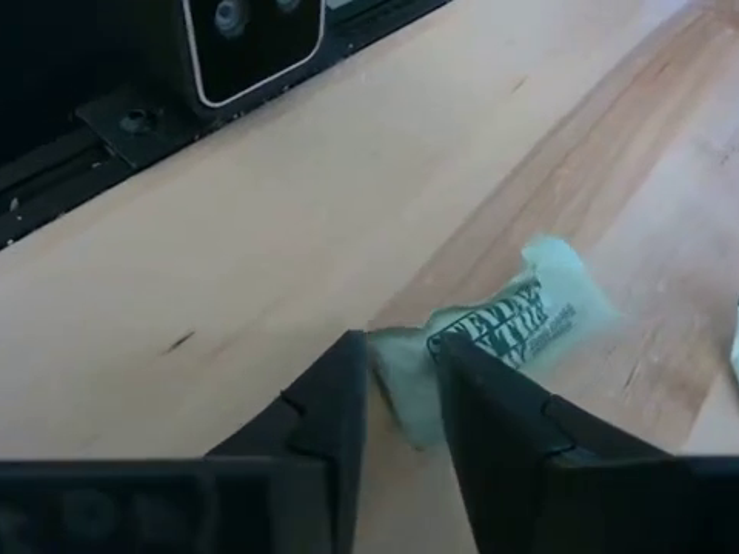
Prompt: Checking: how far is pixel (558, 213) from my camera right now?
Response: 13.7 cm

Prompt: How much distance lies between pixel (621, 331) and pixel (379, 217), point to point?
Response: 6.5 cm

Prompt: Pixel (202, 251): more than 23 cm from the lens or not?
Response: no

